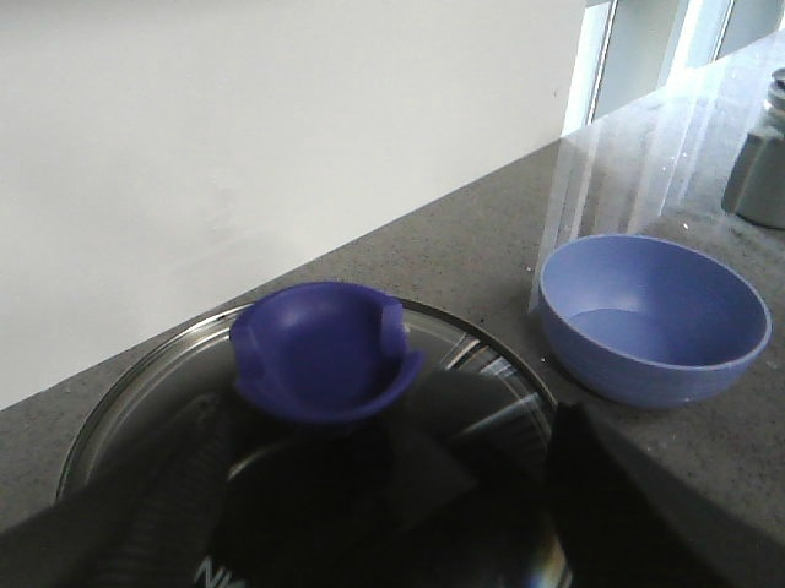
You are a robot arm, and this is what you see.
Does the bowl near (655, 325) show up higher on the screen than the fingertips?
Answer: Yes
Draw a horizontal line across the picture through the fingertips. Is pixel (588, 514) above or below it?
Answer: Below
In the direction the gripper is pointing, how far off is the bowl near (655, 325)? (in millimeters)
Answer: 326 millimeters
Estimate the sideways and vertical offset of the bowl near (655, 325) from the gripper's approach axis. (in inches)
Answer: Right by 8.2 inches / down by 5.2 inches
